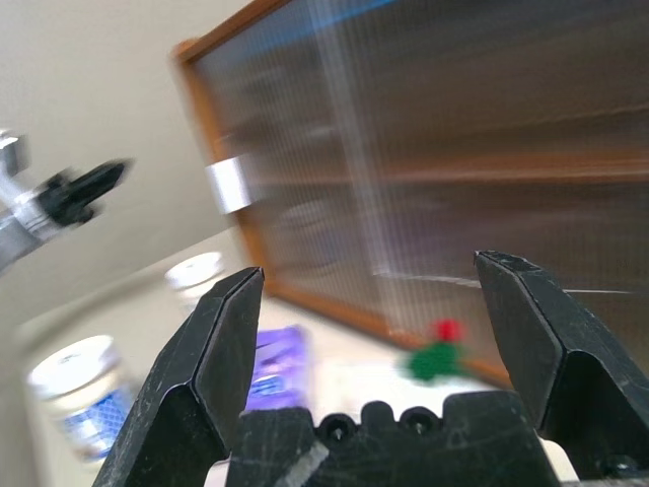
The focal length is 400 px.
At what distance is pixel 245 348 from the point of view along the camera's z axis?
0.091 meters

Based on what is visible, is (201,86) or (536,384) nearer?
(536,384)

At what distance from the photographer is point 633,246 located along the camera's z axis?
193 millimetres

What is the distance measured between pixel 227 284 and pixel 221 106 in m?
0.354

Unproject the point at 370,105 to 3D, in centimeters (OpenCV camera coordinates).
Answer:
(3.2, -9.6, 27.2)

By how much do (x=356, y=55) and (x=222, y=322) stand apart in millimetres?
238

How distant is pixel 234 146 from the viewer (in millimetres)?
419

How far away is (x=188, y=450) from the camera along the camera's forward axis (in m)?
0.067

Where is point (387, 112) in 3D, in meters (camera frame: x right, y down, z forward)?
(0.043, -0.088, 0.265)

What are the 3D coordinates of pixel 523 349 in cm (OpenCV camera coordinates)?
(4.0, 2.1, 7.9)

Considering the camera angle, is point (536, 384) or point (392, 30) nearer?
point (536, 384)

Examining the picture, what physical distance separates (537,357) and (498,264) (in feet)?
0.091

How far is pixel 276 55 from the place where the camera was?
0.317 m

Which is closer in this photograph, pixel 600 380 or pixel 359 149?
pixel 600 380

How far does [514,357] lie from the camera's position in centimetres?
8.4

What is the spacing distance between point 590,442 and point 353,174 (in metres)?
0.259

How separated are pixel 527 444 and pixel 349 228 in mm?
284

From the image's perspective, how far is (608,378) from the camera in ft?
0.198

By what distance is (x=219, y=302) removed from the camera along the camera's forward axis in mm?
85

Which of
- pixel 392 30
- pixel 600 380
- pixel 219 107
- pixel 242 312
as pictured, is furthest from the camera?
pixel 219 107

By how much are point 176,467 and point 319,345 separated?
1.040 feet

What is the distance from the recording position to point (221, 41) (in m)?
0.359

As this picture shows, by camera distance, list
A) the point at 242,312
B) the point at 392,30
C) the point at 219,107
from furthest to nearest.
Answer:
the point at 219,107 → the point at 392,30 → the point at 242,312
